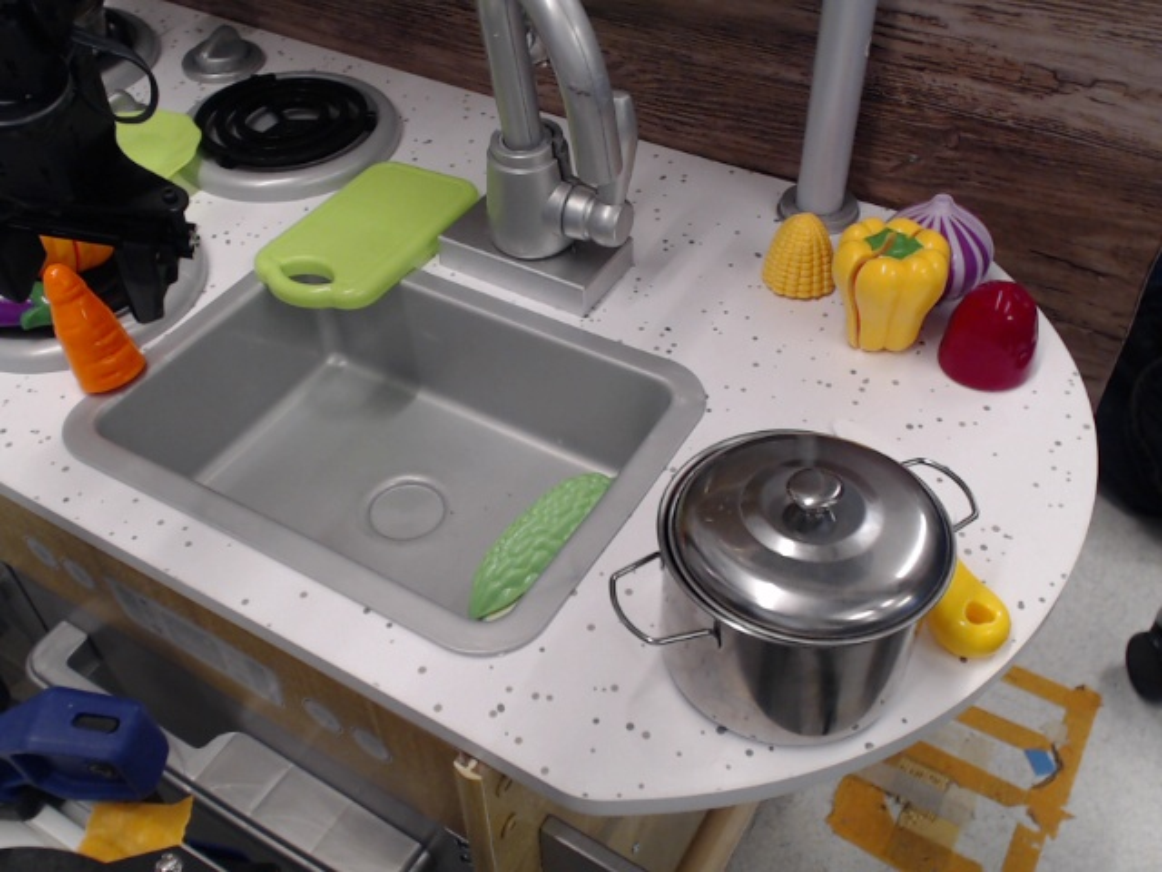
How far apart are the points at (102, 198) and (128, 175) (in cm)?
1.4
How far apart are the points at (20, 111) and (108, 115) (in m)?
0.06
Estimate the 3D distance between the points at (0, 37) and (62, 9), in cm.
2.7
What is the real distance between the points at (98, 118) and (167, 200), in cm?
4.2
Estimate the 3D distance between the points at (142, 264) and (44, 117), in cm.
7.0
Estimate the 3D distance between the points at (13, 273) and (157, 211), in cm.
8.3
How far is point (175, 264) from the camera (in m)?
0.46
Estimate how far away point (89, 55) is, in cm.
39.8
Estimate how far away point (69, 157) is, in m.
0.39
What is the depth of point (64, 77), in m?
0.37
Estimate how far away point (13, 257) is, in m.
0.44
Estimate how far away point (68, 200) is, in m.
0.40
